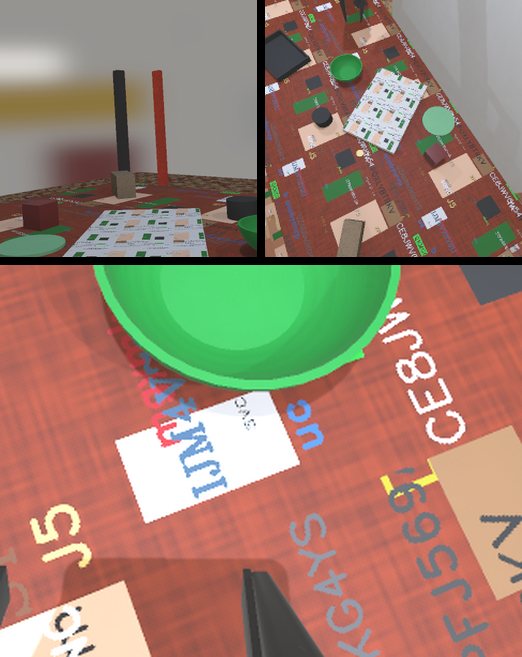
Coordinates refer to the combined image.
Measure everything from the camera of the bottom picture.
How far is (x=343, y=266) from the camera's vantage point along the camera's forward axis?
0.764 ft

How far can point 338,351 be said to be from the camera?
0.213 meters

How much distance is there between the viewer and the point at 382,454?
0.237m

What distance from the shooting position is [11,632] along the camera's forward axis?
7.91 inches

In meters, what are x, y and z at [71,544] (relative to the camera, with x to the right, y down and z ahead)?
(-0.061, 0.027, 0.209)

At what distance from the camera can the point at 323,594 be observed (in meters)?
0.224

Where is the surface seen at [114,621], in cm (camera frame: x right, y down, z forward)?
(-4.6, 5.0, 20.8)

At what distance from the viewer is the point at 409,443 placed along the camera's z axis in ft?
0.787

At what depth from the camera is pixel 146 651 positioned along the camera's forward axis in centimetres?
20.9

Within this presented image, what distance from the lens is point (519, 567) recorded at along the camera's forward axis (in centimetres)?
23.9

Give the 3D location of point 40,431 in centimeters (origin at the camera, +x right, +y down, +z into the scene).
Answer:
(-7.4, -1.0, 21.4)

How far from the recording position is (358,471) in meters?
0.234
